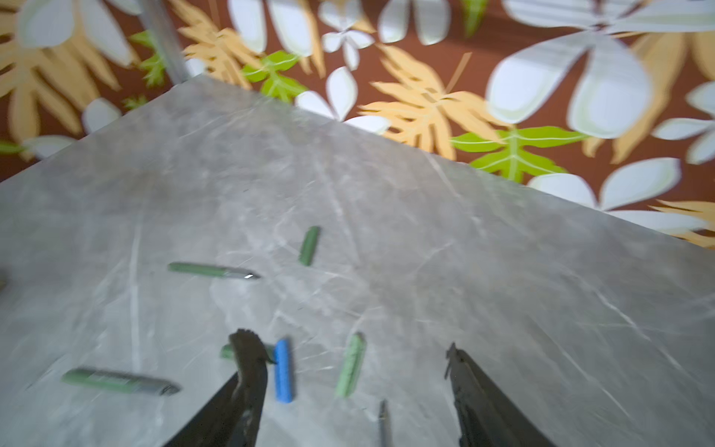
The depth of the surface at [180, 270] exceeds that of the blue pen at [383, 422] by eighty-six millimetres.
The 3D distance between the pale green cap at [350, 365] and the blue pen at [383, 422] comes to fifty-eight millimetres.
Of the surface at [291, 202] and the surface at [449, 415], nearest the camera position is the surface at [449, 415].
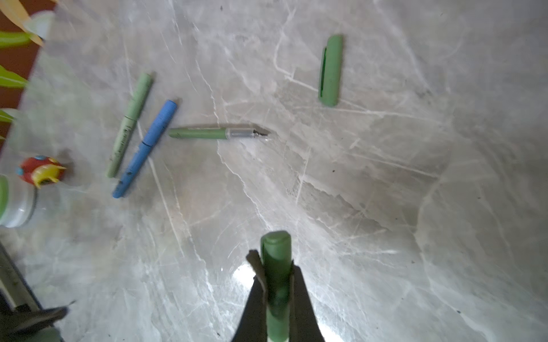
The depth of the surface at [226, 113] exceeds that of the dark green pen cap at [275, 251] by one hundred twenty-nine millimetres.
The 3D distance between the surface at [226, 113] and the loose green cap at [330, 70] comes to one hundred thirteen millimetres.
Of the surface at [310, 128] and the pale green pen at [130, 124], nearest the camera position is the surface at [310, 128].
